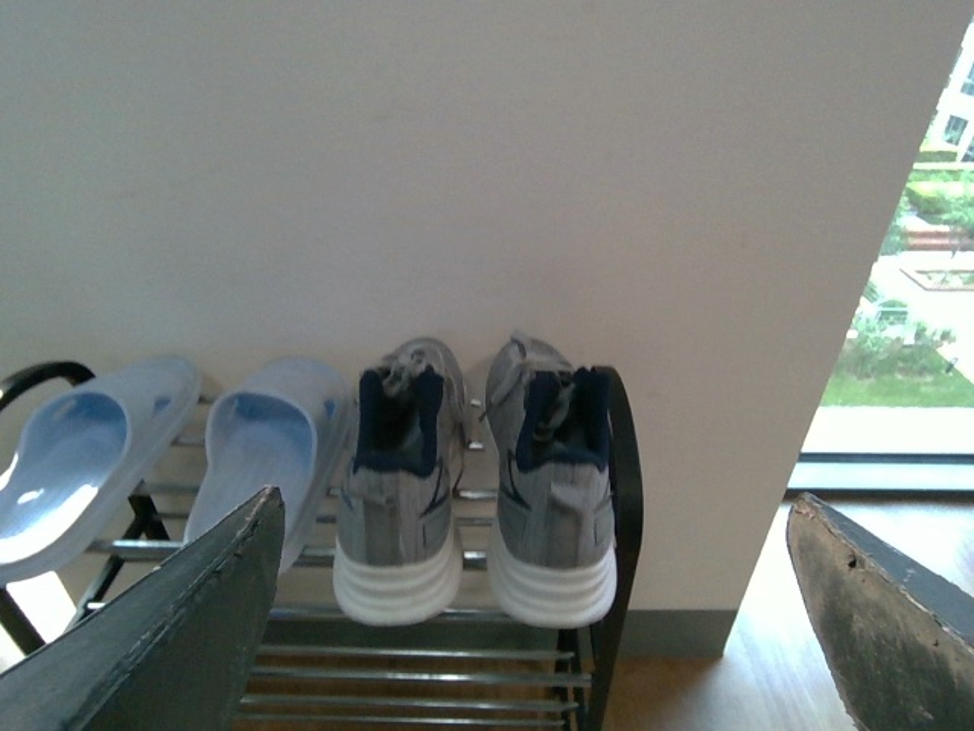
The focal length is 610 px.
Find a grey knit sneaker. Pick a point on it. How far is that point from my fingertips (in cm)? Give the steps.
Where the fingertips would meet: at (535, 509), depth ≈ 10.0 cm
Grey knit sneaker: at (553, 556), depth ≈ 34.0 cm
Ahead = object depth - fingertip depth = 34.0 - 10.0 = 24.0 cm
Right of the fingertips ≈ 2.9 cm
Down from the fingertips ≈ 8.1 cm
Distance = √(ahead² + right² + down²) = √(24.0² + 2.9² + 8.1²) = 25.5 cm
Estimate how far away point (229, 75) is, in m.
0.426
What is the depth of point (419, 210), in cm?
47.3
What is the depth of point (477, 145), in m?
0.449
